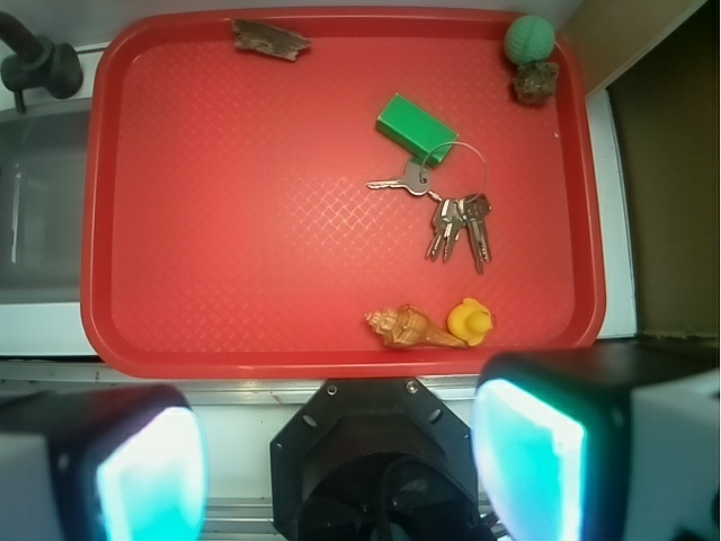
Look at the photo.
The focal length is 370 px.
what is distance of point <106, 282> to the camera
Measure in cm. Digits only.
28.8

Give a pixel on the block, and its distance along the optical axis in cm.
<416, 126>, 29.6 cm

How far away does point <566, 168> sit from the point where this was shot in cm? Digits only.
30.7

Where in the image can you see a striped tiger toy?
not found

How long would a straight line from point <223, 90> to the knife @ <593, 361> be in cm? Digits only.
not in view

